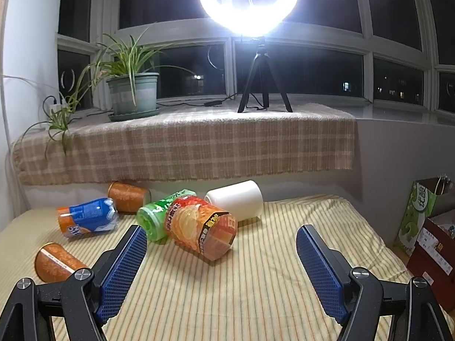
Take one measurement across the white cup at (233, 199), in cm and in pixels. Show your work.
Real size ≈ 7.0 cm
Edge pixels: (230, 185), (239, 221)
Size in the image = √((239 - 230)² + (221 - 185)²) = 37 px
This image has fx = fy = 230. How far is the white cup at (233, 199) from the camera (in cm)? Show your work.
Distance from the camera = focal length × real size / size in the image = 230 × 7.0 / 37 = 43.5 cm
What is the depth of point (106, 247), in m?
0.357
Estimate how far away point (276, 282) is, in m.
0.280
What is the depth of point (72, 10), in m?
0.748
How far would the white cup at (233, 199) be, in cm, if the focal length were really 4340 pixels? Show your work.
Distance from the camera = focal length × real size / size in the image = 4340 × 7.0 / 37 = 821.1 cm
